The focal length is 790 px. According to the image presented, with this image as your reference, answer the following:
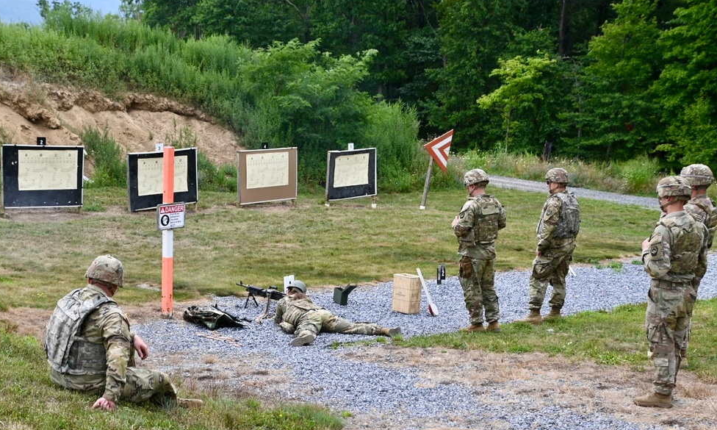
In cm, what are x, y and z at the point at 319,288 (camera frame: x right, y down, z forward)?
(-70, 133, 1432)

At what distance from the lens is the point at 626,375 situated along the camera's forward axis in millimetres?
8733

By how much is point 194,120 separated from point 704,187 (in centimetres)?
2181

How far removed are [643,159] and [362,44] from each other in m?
22.2

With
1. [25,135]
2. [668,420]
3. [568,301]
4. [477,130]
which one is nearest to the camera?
[668,420]

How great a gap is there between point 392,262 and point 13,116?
13833 mm

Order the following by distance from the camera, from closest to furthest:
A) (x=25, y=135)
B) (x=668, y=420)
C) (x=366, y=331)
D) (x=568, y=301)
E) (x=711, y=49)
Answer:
(x=668, y=420) < (x=366, y=331) < (x=568, y=301) < (x=25, y=135) < (x=711, y=49)

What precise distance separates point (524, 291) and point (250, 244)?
258 inches

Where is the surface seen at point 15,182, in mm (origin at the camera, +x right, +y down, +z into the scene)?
(-8498, -801, 19540)

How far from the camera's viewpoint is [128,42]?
29.9 m

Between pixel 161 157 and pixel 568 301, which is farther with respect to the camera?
pixel 161 157

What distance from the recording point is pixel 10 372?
7.20 metres

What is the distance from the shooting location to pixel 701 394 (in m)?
8.00

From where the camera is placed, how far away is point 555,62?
49.0 m

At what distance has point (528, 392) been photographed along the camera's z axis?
321 inches

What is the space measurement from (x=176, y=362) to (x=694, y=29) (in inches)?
1545

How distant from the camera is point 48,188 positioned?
65.9 ft

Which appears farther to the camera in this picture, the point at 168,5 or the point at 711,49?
the point at 168,5

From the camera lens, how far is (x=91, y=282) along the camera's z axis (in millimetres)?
6587

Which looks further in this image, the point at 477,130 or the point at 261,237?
the point at 477,130

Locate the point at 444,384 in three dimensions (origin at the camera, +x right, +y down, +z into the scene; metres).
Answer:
(0.92, 1.83, 8.49)

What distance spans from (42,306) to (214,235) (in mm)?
7190

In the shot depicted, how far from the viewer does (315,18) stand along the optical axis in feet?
181
